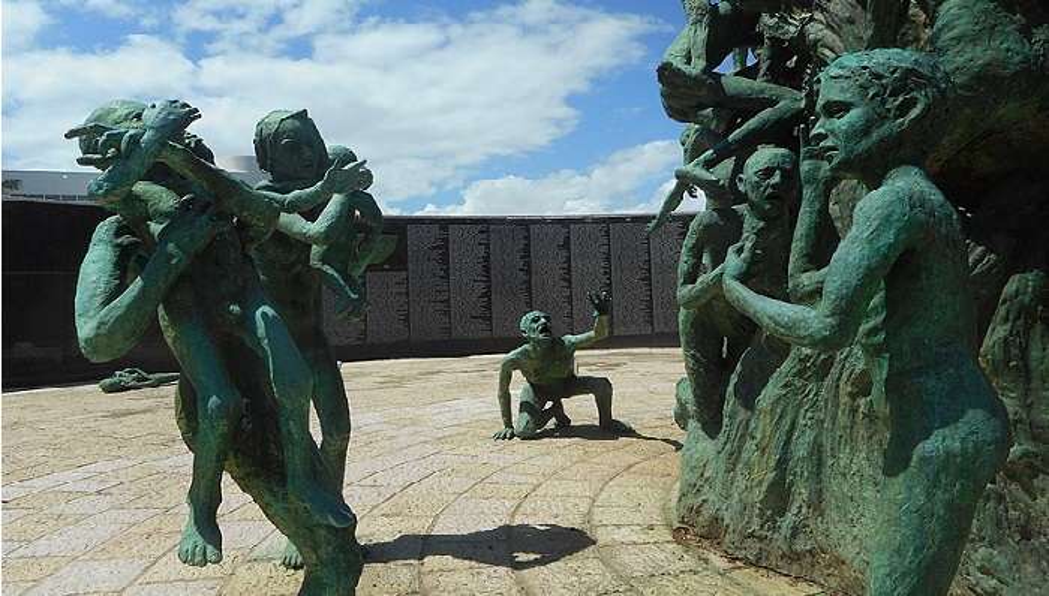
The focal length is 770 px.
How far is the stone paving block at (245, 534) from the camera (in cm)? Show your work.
Edges: (222, 533), (275, 529)
Physical size ≈ 29.3 cm
Apparent size = sqrt((275 - 222)^2 + (533 - 529)^2) = 53 px
Depth = focal length * physical size / apparent size = 770 * 29.3 / 53 = 425.7 cm
